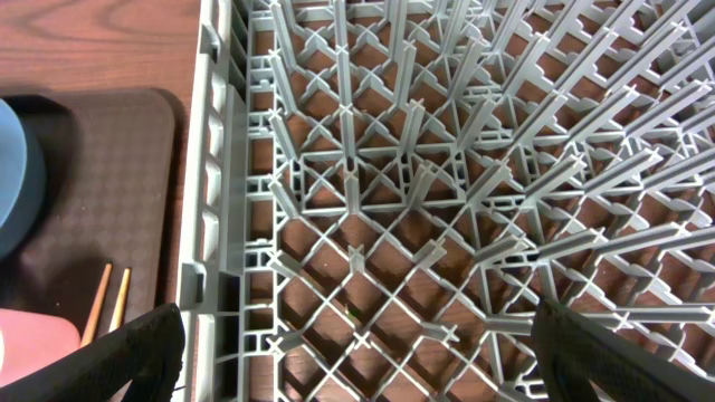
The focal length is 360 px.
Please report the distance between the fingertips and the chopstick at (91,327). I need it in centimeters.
About 31.5 centimeters from the chopstick at (91,327).
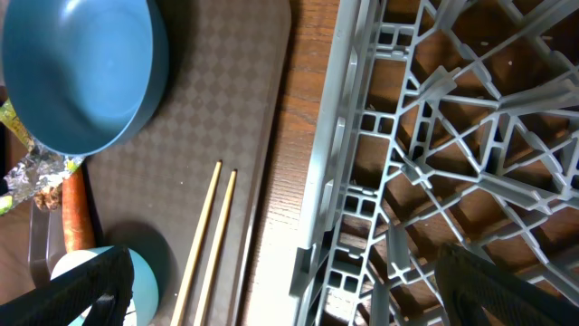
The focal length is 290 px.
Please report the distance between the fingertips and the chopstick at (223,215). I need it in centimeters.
About 20.8 centimeters from the chopstick at (223,215).
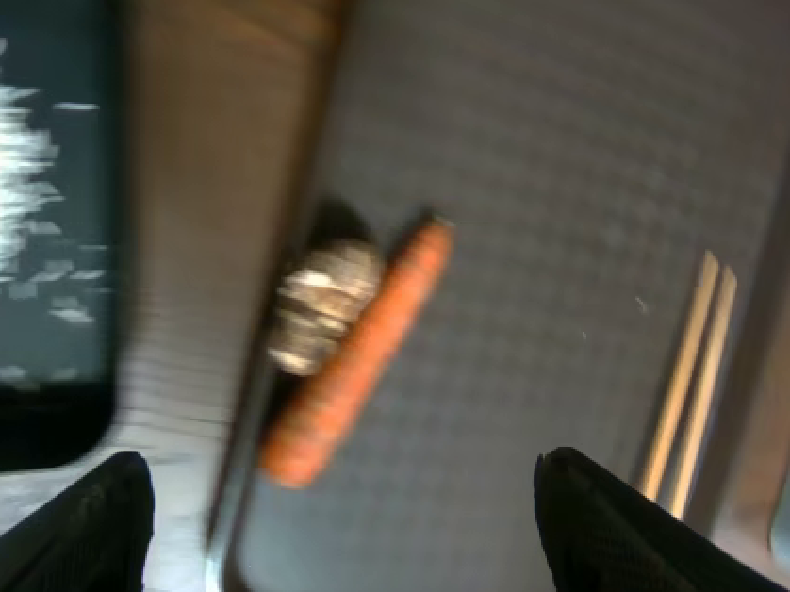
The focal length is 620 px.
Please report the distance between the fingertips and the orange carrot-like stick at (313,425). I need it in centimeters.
About 16.4 centimeters from the orange carrot-like stick at (313,425).
